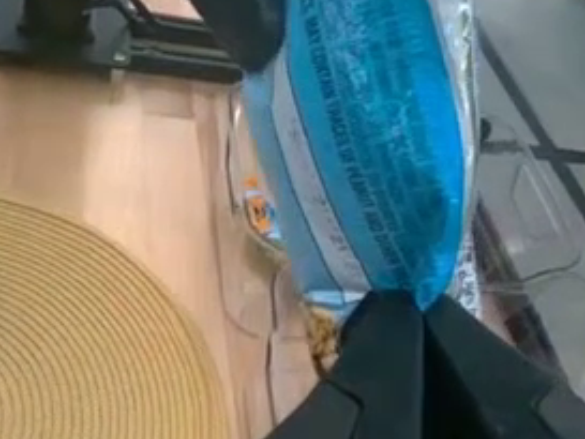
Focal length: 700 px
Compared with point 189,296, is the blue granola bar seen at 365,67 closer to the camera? yes
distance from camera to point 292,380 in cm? It's roughly 48.4cm from the lens.
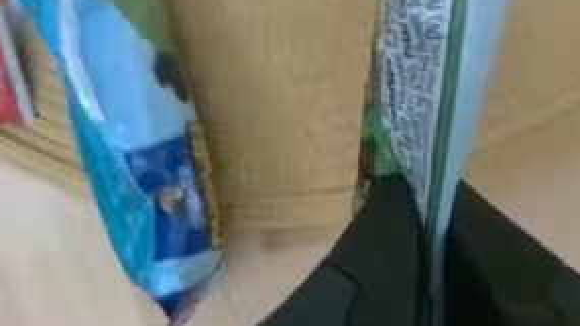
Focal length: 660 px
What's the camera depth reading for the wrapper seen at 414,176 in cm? The wrapper seen at 414,176 sits about 9.1cm away.
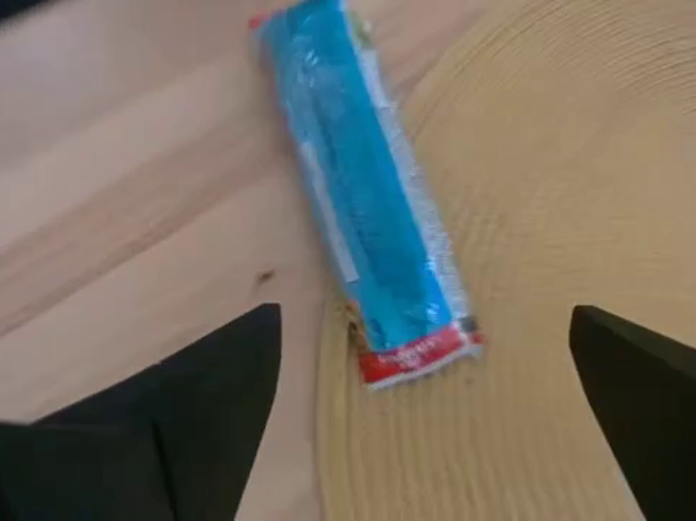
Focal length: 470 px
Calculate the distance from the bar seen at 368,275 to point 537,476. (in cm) Roughly 8.9cm in a straight line.
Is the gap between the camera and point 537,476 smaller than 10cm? no
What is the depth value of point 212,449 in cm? About 7.8cm.
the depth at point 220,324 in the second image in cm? Estimated at 20.3cm.
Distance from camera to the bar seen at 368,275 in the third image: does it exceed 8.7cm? yes
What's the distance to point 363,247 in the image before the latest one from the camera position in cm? The camera is 7.5cm from point 363,247 in the image before the latest one.
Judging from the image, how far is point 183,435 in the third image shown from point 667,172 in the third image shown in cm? Close to 19.1cm.
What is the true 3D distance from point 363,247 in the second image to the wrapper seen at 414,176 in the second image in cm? approx 2.0cm
